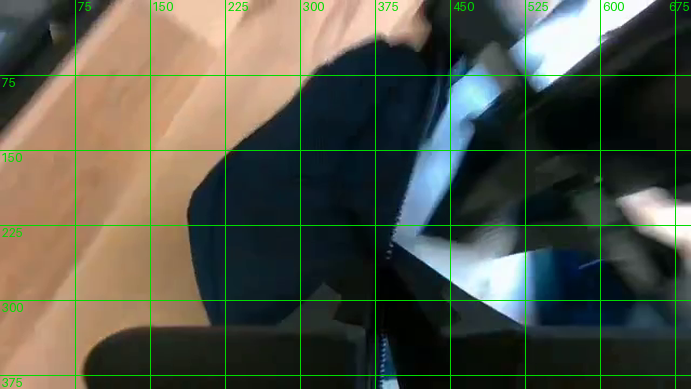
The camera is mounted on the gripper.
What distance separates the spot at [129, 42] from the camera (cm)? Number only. 18.3
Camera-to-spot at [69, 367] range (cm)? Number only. 15.6
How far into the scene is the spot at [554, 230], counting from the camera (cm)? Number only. 15.7
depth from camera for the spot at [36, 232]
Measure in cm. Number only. 15.7
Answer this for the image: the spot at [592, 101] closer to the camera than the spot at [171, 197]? Yes.
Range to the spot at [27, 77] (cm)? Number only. 16.3
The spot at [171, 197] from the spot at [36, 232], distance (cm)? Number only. 5.8
